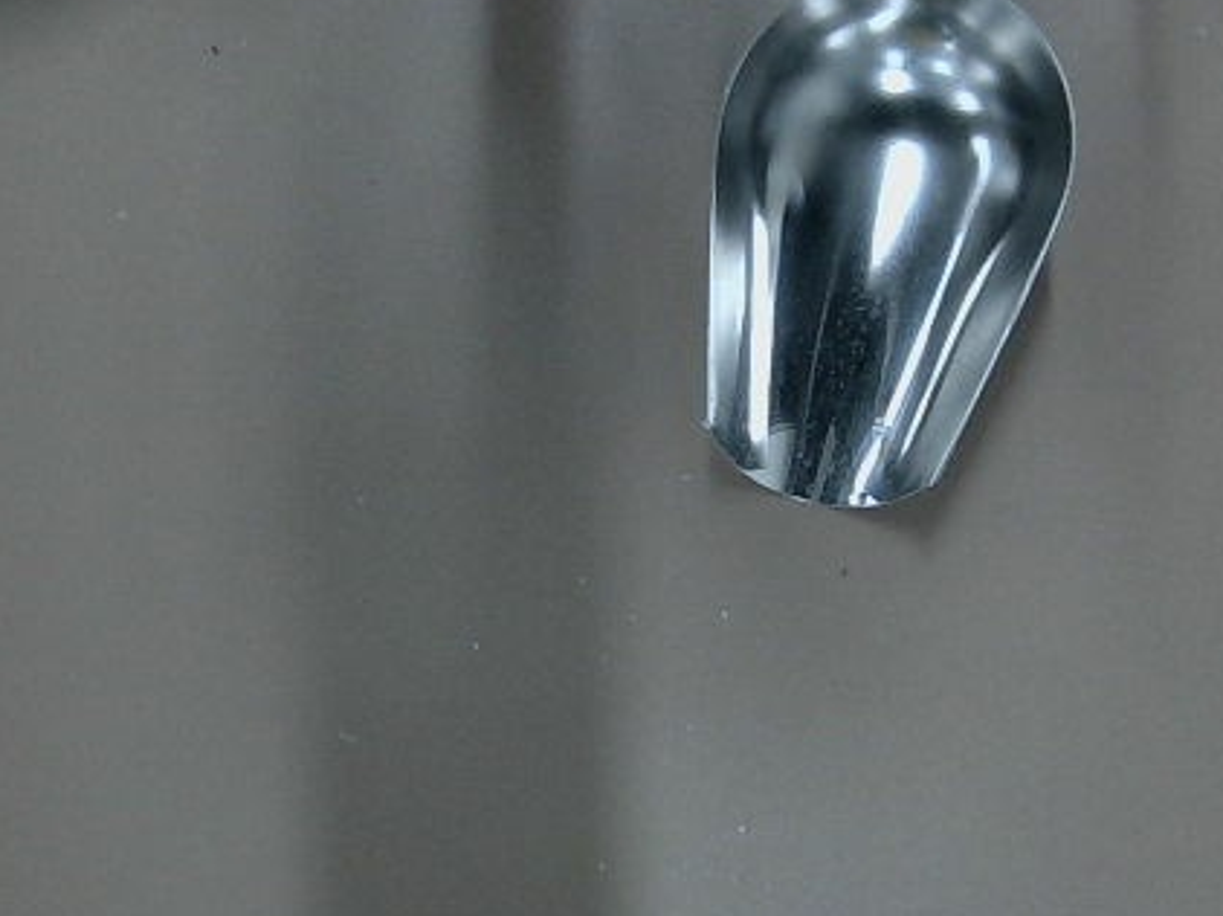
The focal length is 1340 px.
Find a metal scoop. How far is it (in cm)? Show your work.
Location: (894, 149)
Endpoints: (720, 146), (1070, 171)
Size in pixels = √((1070 − 720)² + (171 − 146)²) = 351 px
Actual size ≈ 9.6 cm
Distance = focal length × actual size ÷ size in pixels = 1340 × 9.6 ÷ 351 = 36.6 cm
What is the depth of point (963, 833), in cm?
39.4
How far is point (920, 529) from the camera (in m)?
0.399
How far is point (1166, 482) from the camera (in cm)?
39.7
